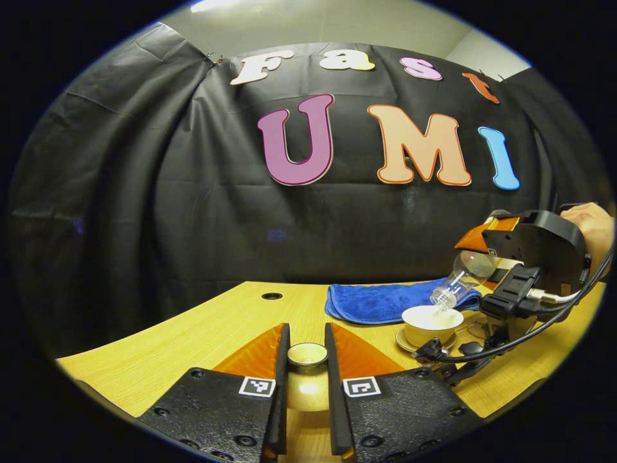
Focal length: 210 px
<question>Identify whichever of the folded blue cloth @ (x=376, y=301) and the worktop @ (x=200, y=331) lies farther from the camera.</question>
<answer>the folded blue cloth</answer>
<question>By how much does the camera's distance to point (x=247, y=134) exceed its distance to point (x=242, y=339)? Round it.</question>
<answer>roughly 37 cm</answer>
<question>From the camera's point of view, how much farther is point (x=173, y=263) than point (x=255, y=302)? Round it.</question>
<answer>roughly 7 cm</answer>
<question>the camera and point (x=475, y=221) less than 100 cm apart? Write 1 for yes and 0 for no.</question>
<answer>1</answer>
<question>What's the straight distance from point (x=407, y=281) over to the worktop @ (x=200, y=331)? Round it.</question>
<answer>roughly 58 cm</answer>
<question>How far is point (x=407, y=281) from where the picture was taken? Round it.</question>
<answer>roughly 58 cm</answer>
